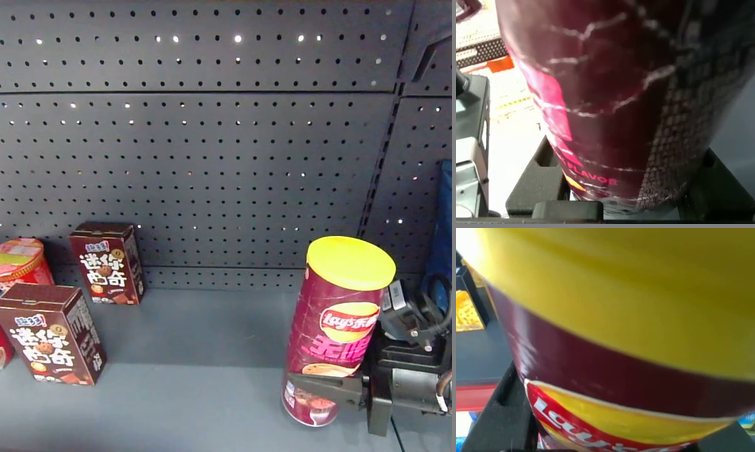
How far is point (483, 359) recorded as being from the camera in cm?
35.7

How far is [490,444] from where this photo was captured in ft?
0.207

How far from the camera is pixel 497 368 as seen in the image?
34.5 cm

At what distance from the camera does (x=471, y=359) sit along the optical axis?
356mm

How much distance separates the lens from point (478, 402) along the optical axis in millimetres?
333

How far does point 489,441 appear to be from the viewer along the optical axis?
0.064 m

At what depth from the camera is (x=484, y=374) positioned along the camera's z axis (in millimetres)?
338

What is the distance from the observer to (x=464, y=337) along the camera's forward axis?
1.273 ft

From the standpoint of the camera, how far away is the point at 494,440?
0.211 feet
